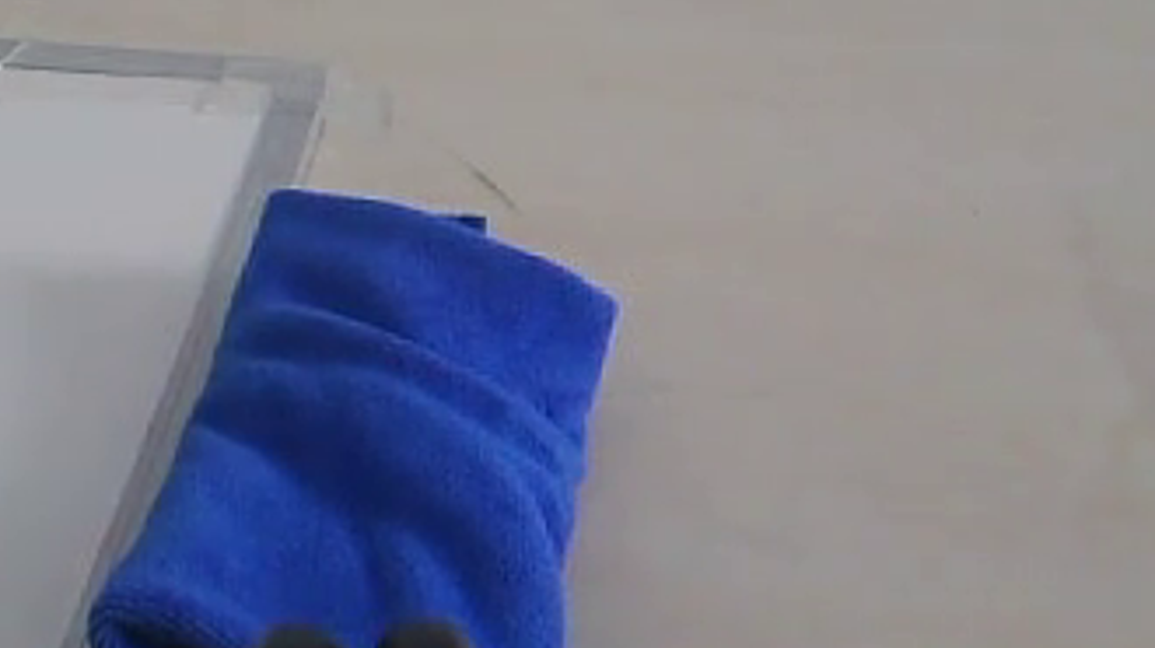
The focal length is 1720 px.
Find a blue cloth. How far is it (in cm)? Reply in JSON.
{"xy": [379, 453], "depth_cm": 34.9}
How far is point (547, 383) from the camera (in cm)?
38.9
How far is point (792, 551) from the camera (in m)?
0.37
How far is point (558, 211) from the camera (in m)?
0.47
